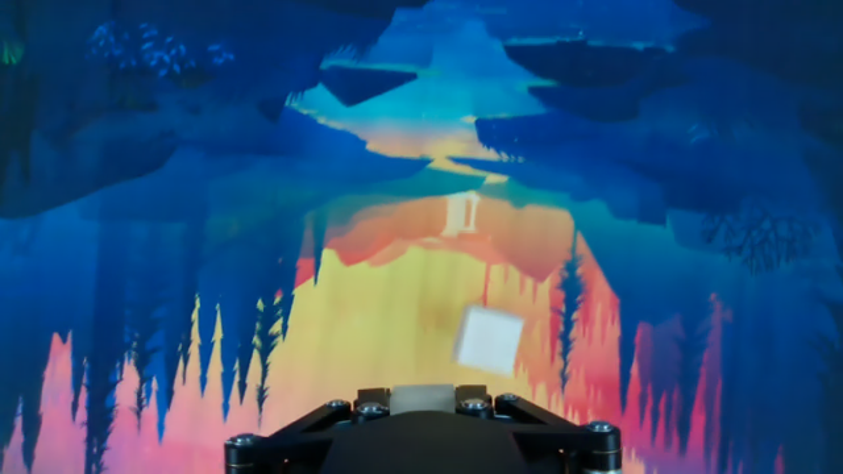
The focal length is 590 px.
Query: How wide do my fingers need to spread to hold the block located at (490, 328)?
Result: 33 mm
